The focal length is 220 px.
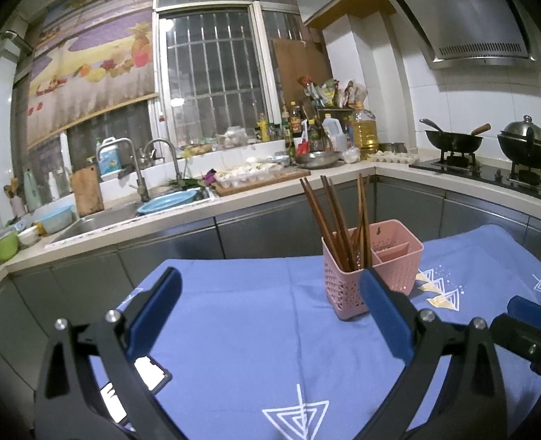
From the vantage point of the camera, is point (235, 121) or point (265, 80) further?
point (235, 121)

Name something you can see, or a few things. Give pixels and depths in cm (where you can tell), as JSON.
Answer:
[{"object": "wok", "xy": [453, 139]}, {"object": "blue tablecloth", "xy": [260, 324], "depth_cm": 34.1}, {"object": "oil jug", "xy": [363, 130], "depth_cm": 106.1}, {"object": "L-shaped kitchen counter", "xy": [182, 215], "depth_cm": 67.0}, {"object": "pink perforated utensil basket", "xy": [383, 271]}]

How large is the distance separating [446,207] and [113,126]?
5.599 feet

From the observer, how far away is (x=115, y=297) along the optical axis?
0.64 m

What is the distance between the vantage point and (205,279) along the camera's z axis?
0.49 m

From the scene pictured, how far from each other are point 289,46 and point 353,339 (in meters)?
1.69

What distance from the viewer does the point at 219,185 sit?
2.796 feet

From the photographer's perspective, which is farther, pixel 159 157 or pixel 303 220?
pixel 159 157

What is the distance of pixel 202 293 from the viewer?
436mm

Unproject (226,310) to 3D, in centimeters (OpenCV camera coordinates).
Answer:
(-8.3, 17.1, 37.8)

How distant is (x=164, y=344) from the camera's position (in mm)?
301

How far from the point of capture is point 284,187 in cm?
77.6

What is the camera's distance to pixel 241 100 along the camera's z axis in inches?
52.88

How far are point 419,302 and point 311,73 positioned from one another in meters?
1.56

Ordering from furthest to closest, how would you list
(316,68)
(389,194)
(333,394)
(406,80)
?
(316,68)
(406,80)
(389,194)
(333,394)

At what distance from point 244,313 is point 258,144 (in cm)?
105.3

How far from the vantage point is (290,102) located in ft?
4.22

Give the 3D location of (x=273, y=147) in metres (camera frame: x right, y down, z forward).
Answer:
(0.020, -0.434, 1.257)
